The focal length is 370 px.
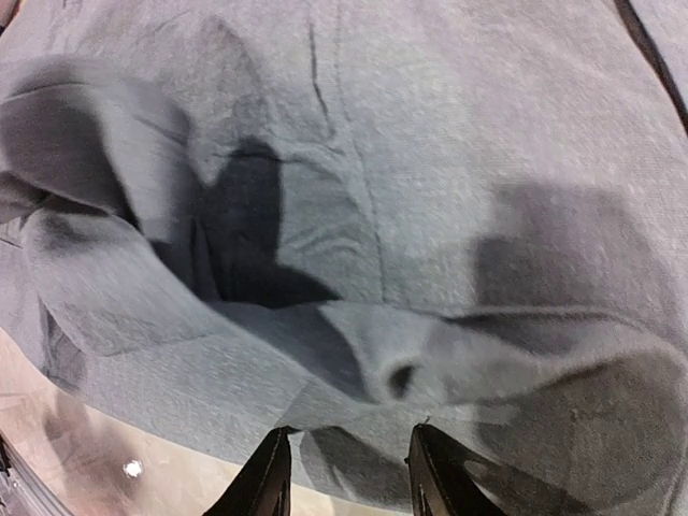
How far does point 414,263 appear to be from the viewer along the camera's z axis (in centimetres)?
9.5

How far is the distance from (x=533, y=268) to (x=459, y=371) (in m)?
0.032

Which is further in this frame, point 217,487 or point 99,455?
point 99,455

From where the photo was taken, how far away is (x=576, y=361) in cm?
7.9

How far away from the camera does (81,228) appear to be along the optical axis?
0.391 feet

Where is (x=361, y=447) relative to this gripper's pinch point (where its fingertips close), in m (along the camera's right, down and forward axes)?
(0.004, 0.005, 0.007)

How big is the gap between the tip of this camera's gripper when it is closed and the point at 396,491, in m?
0.024

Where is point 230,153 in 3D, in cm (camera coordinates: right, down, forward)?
(-3.8, -3.4, 11.3)

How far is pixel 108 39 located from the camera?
14.5cm

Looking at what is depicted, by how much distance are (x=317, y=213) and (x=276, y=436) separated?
6.1cm

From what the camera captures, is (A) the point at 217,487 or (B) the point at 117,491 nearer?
(A) the point at 217,487

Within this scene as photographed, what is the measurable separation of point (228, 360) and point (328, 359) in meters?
0.041

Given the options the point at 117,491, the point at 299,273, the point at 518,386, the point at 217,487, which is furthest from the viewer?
the point at 117,491

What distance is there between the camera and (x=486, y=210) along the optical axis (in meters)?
0.086

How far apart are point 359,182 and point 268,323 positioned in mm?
46

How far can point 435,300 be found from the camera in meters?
0.094

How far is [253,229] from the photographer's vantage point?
0.362 feet

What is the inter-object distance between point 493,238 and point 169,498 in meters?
0.187

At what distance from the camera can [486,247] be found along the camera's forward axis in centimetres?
8.8

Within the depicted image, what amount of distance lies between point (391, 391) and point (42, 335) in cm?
20.6

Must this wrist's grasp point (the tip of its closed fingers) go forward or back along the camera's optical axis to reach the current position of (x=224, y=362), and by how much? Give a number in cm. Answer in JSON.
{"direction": "forward", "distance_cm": 2.3}

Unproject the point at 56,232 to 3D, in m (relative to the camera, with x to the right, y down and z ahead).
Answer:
(-0.124, -0.010, 0.123)

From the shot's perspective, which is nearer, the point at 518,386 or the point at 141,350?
the point at 518,386

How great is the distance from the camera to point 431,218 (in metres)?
0.091

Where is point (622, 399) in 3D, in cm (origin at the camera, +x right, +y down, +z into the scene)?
(7.4, 3.8, 7.4)

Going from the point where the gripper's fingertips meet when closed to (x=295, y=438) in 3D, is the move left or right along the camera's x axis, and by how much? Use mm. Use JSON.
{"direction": "left", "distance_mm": 18}

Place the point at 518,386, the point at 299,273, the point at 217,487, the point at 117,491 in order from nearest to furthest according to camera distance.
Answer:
the point at 518,386, the point at 299,273, the point at 217,487, the point at 117,491
